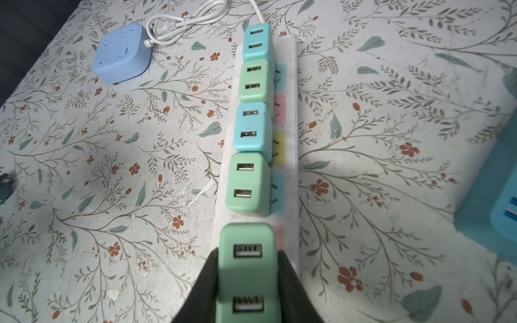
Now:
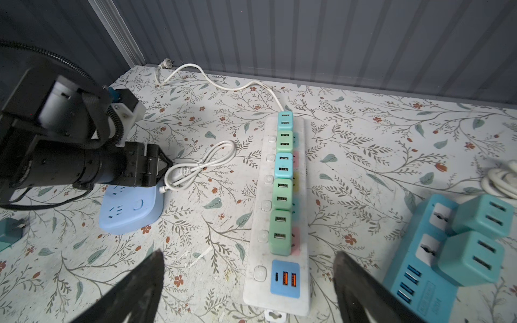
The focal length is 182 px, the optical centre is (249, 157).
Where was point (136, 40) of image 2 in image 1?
out of view
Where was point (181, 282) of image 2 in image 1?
[181, 223]
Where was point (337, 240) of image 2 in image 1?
[389, 153]
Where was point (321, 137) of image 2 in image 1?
[357, 16]
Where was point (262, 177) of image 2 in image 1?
hidden
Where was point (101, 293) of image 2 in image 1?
[96, 241]
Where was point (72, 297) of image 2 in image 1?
[68, 246]
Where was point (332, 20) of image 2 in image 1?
out of view
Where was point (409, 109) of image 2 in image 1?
out of view
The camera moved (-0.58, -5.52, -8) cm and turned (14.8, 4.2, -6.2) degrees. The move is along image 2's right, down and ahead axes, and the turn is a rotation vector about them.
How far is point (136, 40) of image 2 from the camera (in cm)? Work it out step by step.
Same point in image 1: out of view, so can't triangulate
Estimated depth ≈ 66.2 cm
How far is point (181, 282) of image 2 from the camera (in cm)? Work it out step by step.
Same point in image 1: (181, 223)
Lens distortion: small, but non-square pixels can throw off triangulation
Estimated depth ≈ 25.9 cm
